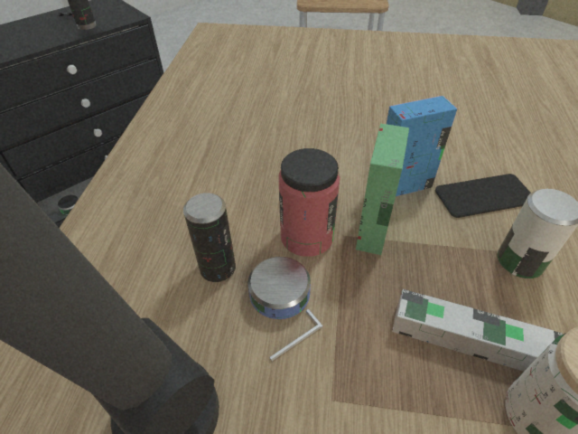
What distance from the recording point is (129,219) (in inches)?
27.44

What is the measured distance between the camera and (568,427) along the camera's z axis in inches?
15.66

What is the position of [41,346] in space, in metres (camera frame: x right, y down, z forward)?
(-0.147, 0.077, 0.250)

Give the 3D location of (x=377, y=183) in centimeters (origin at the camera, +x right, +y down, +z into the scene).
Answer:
(11.4, -4.3, 54.1)

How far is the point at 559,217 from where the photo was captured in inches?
20.62

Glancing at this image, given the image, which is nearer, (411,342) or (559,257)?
(411,342)

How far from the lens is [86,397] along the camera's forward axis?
500 mm

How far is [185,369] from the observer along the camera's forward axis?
389 mm

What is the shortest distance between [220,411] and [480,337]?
0.318 m

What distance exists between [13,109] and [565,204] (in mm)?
1506

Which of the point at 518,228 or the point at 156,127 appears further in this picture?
the point at 156,127

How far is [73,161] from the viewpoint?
1577 millimetres

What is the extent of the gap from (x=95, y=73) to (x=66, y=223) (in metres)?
0.962

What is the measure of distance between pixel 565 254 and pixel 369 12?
1.700 meters

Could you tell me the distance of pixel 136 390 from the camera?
0.345 m

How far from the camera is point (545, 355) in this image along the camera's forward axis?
1.348 feet

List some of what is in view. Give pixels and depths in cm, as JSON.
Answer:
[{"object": "phone", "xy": [482, 195], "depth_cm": 71.6}, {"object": "can", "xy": [538, 232], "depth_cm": 54.2}, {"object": "jar", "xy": [308, 201], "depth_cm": 54.8}]

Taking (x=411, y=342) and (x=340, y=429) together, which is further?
(x=411, y=342)
